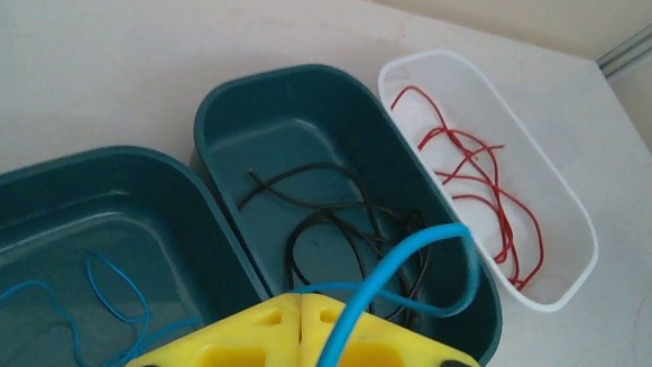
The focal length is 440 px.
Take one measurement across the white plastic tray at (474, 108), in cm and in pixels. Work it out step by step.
Real span ~ 24.6 cm
Edges: (417, 54), (573, 294)
Span in the image = sqrt((573 - 417)**2 + (294 - 54)**2) = 286 px
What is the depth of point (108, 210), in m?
0.280
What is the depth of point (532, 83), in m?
0.632
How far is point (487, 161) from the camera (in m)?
0.472
